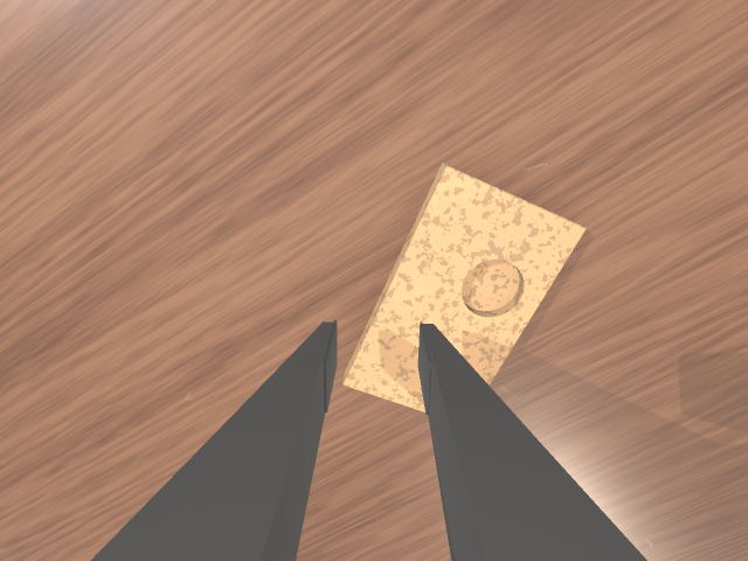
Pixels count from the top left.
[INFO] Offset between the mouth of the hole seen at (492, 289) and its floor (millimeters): 5
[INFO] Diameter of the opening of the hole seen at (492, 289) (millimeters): 23
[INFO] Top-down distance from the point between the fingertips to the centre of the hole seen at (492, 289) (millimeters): 44
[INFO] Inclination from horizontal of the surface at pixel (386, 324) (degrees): 0
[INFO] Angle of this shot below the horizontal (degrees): 68
